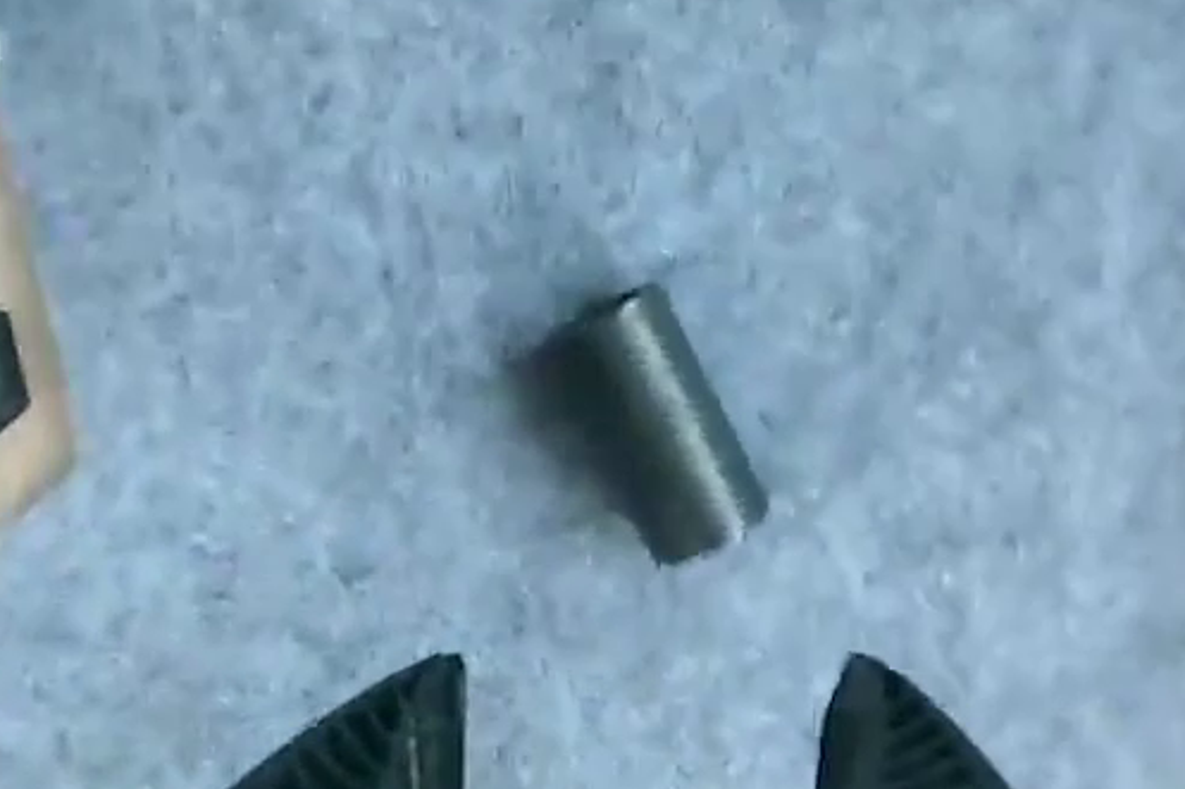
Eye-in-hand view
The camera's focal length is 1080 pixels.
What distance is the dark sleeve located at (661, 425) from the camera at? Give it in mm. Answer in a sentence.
Relative to the camera, the dark sleeve located at (661, 425) sits at a depth of 146 mm.

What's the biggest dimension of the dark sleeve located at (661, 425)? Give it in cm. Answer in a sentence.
The maximum extent of the dark sleeve located at (661, 425) is roughly 3.7 cm.

